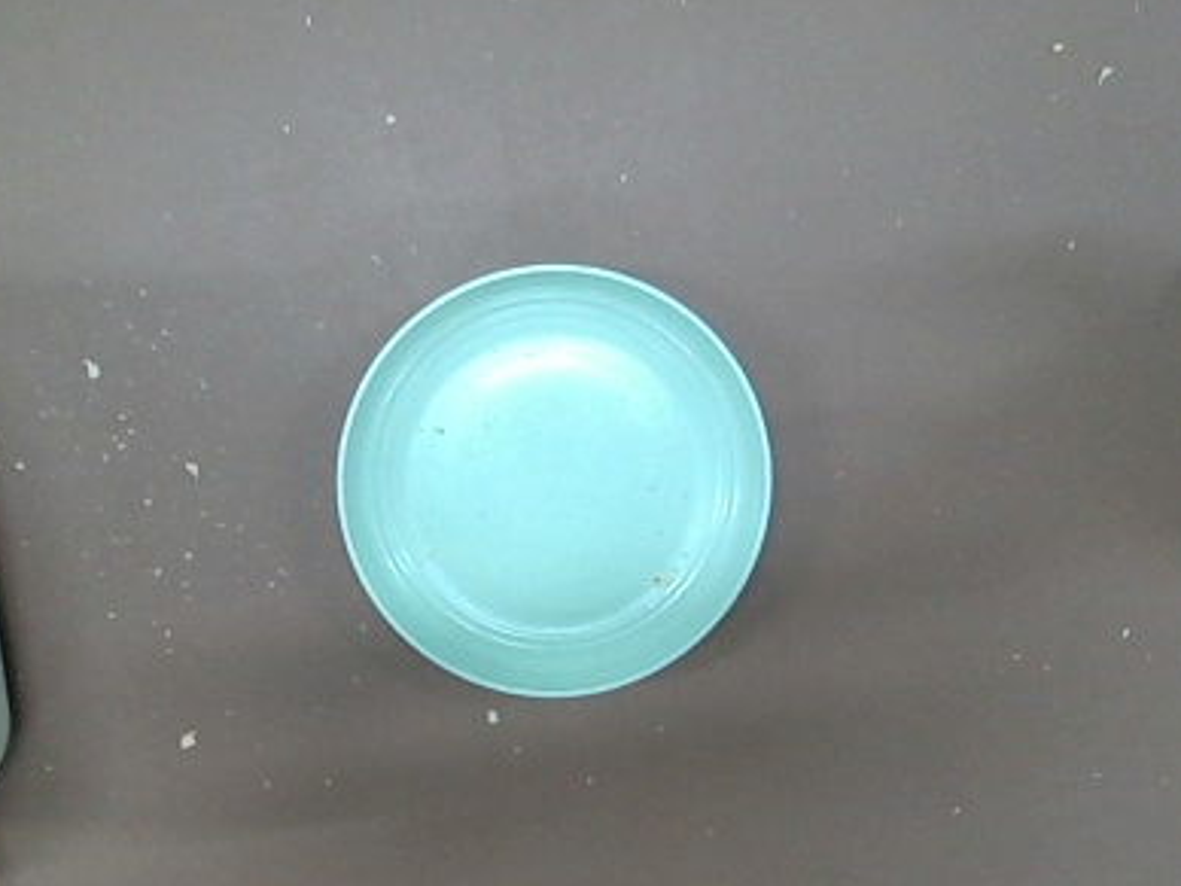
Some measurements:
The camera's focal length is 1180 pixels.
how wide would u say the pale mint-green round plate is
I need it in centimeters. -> About 19.8 cm across.
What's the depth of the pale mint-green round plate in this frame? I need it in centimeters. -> About 55.6 cm from the camera.
